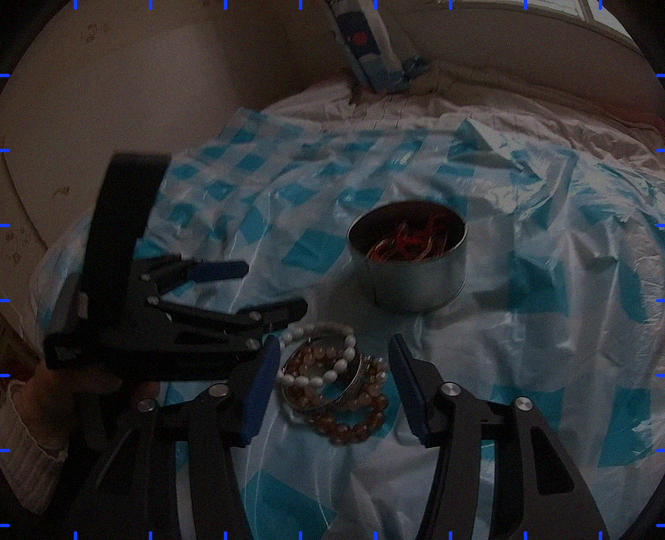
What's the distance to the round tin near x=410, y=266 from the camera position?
Around 16.3 cm.
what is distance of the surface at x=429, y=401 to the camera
Around 7.2 cm.
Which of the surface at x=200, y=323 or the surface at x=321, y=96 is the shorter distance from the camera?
The surface at x=200, y=323.
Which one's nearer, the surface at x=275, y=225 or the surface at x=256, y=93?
The surface at x=275, y=225.
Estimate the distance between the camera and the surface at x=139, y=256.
Around 33.3 cm.
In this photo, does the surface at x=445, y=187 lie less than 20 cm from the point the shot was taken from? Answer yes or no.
No.
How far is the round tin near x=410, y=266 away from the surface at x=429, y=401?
Around 10.5 cm.
